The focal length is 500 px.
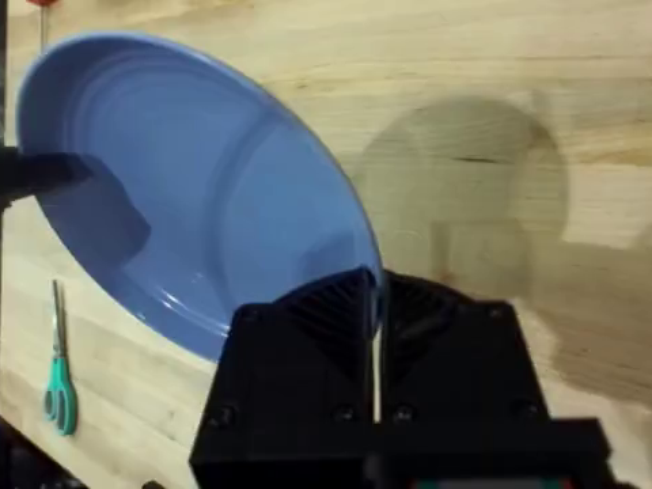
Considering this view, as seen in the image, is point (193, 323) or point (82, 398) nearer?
point (193, 323)

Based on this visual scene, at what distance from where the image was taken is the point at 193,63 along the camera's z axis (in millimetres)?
169

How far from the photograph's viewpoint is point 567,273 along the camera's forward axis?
0.962 feet

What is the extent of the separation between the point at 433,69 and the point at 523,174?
10.2 cm

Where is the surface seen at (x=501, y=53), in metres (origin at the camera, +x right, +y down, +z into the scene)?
(0.115, -0.125, 0.315)

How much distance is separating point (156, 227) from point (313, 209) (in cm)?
9.2

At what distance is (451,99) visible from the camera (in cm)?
33.9

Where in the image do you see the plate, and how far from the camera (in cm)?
[212,204], 23.2 cm

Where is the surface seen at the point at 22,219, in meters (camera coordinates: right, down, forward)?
(-0.460, -0.039, 0.798)

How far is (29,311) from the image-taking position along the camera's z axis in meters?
0.793

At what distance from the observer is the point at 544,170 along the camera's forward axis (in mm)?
300

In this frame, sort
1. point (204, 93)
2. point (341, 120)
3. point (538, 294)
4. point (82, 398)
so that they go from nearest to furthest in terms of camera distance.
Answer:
point (204, 93)
point (538, 294)
point (341, 120)
point (82, 398)

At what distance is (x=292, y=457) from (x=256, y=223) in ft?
0.451

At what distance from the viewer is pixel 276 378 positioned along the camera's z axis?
0.434ft

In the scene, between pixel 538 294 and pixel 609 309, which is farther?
pixel 538 294

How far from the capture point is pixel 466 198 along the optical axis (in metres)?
0.334

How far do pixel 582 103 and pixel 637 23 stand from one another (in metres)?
0.051

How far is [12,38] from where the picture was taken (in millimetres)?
805
